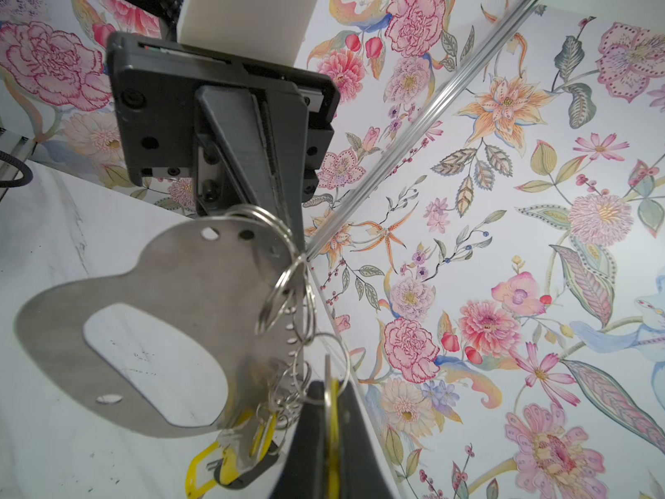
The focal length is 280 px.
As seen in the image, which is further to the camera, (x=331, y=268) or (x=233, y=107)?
(x=331, y=268)

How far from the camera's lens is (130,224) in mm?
556

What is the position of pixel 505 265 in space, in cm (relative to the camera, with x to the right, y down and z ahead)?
(38.5, 3.2, 63.1)

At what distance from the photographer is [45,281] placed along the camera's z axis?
1.282 feet

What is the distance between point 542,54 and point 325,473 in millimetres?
946

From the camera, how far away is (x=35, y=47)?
44.7 centimetres

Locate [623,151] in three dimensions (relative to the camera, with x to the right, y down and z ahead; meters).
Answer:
(0.563, -0.179, 0.542)

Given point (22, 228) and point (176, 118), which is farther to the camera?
point (22, 228)

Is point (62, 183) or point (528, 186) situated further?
point (528, 186)

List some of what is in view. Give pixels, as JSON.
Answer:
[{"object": "split rings", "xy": [284, 293]}, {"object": "keys", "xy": [236, 445]}]

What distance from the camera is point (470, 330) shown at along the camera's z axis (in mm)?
647

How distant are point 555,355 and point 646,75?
0.542 metres

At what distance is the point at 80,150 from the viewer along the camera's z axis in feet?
1.858

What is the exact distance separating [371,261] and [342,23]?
22.79 inches

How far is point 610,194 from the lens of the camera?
54.1 cm

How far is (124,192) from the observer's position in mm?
655

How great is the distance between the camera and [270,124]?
11.0 cm

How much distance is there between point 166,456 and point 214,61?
444 mm
